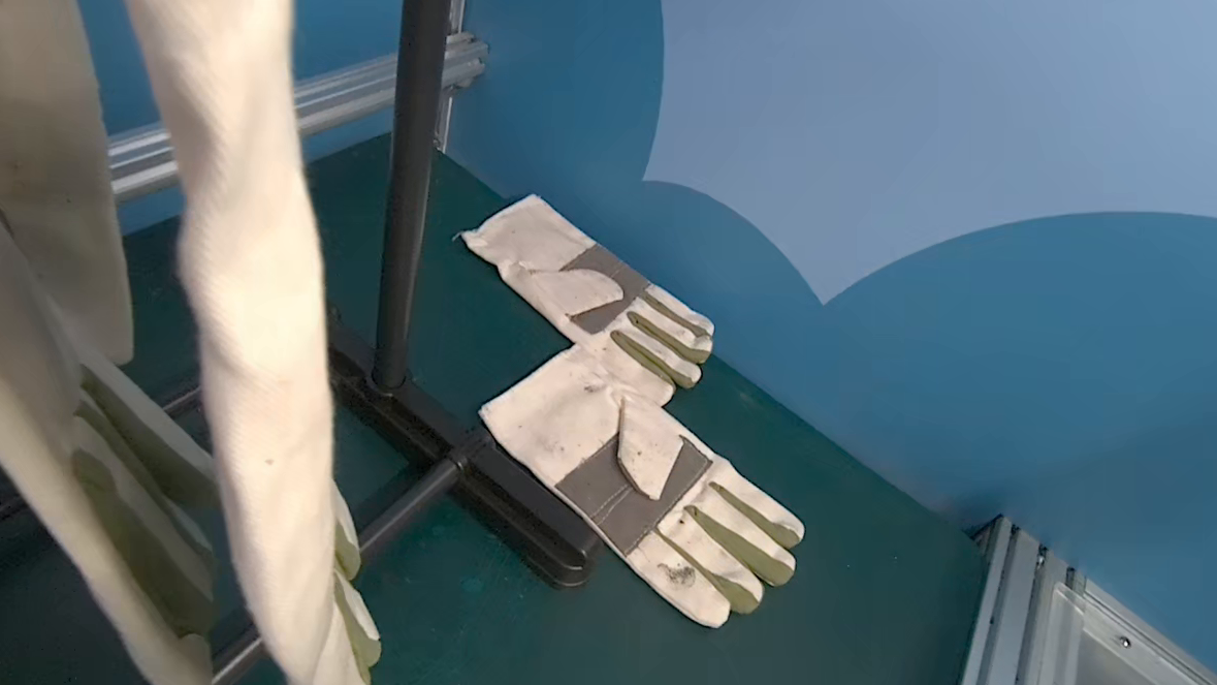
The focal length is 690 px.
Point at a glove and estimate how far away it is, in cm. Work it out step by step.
Position in the image: (699, 531)
Opposite edges: (528, 376), (763, 588)
Size in the image = √((763 - 528)² + (588 - 376)²) = 316 px
Real size ≈ 24.0 cm
Depth = focal length × real size / size in the image = 690 × 24.0 / 316 = 52.4 cm
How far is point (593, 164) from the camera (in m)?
0.709
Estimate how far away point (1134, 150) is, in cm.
47.1
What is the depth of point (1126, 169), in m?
0.481
